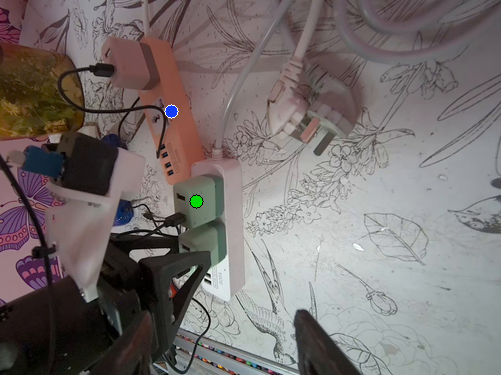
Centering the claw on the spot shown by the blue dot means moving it 60 millimeters left and 51 millimeters up.
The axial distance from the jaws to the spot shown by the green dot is 122 millimeters.
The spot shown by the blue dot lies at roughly 260 millimeters from the camera.
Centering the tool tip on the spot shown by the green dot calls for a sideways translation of 25 millimeters left.
